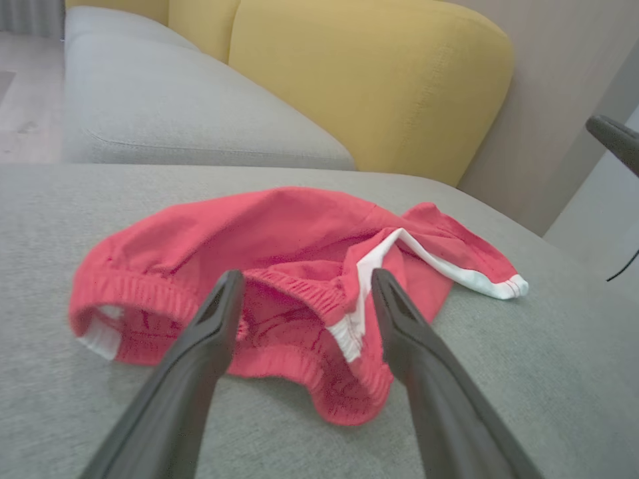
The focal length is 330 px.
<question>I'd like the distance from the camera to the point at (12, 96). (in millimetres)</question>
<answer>About 1331 millimetres.</answer>
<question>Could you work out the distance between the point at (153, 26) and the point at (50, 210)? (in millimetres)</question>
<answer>About 1994 millimetres.</answer>
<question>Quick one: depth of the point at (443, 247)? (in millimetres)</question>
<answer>About 291 millimetres.</answer>
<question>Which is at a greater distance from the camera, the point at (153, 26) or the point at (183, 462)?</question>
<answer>The point at (153, 26).</answer>
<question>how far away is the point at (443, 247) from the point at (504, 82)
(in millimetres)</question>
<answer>About 691 millimetres.</answer>
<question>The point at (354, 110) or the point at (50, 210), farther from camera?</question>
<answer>The point at (354, 110).</answer>
